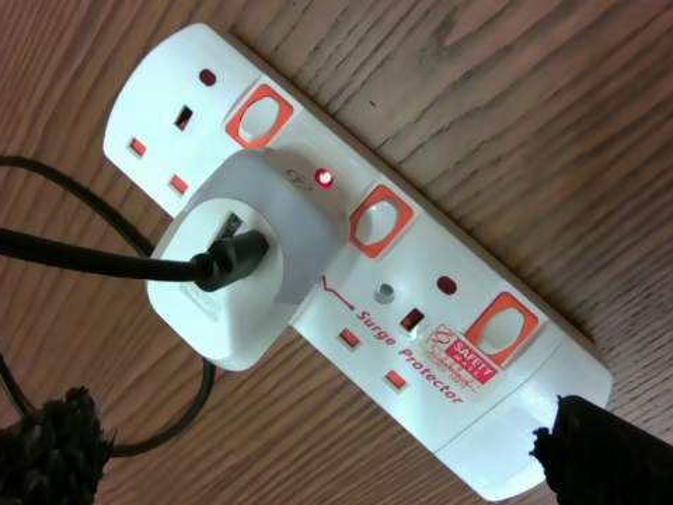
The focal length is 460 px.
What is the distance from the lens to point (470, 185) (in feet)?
0.54

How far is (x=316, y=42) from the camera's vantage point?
169 millimetres

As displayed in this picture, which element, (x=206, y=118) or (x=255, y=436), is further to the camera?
(x=255, y=436)

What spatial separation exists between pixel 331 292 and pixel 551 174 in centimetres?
8.7

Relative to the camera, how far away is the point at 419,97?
163 millimetres

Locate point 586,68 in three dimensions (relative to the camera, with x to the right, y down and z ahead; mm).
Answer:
(81, -59, 145)

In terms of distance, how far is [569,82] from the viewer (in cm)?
14.8

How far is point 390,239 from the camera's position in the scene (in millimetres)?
153

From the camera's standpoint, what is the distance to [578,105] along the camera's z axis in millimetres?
149

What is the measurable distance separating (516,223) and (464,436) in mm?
78

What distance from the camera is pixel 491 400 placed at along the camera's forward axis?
6.11 inches

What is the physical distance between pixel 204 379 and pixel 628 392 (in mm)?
182

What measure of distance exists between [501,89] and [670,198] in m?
0.07

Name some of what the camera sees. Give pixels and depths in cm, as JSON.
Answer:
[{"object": "small red lamp", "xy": [321, 178], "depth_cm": 15.5}, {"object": "white adapter", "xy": [257, 312], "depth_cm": 13.5}]

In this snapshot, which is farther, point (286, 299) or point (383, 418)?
point (383, 418)

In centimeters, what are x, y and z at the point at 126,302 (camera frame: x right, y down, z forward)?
(-10.6, 2.5, 22.8)

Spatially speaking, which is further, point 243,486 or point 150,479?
point 150,479

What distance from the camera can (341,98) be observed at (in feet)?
0.56
